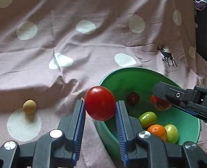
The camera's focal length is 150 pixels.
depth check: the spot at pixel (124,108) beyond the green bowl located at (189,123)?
No
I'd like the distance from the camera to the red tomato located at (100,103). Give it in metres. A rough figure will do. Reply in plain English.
As far as I can tell, the red tomato located at (100,103) is 0.12 m from the camera.
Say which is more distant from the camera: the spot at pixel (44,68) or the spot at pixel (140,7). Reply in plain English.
Comparing the spot at pixel (140,7) and the spot at pixel (44,68), the more distant object is the spot at pixel (140,7).
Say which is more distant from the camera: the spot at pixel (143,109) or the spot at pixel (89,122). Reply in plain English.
Of the spot at pixel (143,109) and the spot at pixel (89,122), the more remote from the camera is the spot at pixel (143,109).
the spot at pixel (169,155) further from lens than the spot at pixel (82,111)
No
